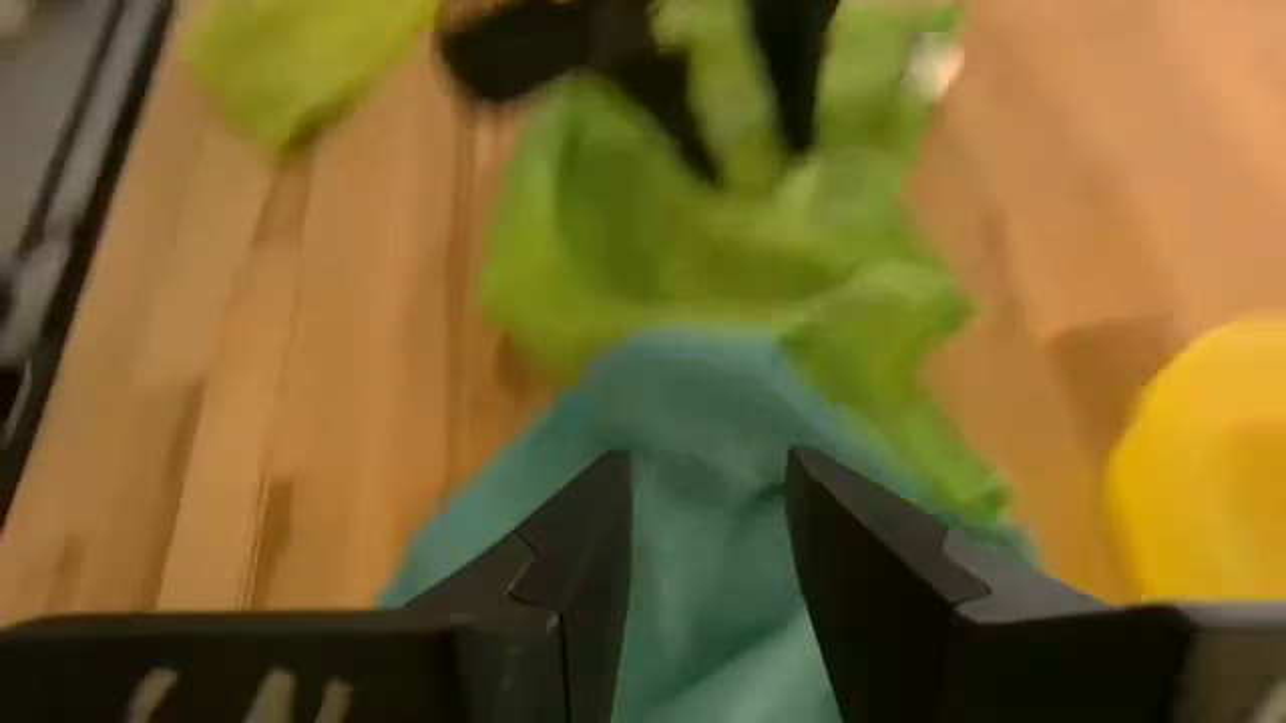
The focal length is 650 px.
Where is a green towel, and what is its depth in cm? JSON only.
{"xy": [784, 254], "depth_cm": 24.6}
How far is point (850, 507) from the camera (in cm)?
8.1
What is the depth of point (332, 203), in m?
0.329
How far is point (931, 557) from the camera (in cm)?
6.8
